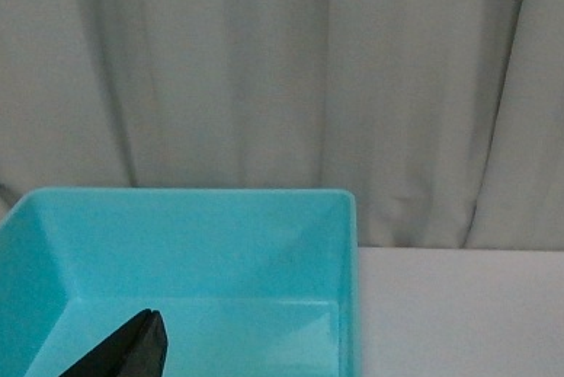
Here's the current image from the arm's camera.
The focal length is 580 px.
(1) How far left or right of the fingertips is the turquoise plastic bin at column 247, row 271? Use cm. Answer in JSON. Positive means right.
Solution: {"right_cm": -7.8}
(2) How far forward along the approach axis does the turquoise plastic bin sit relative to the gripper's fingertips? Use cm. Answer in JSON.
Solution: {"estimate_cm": 28.7}
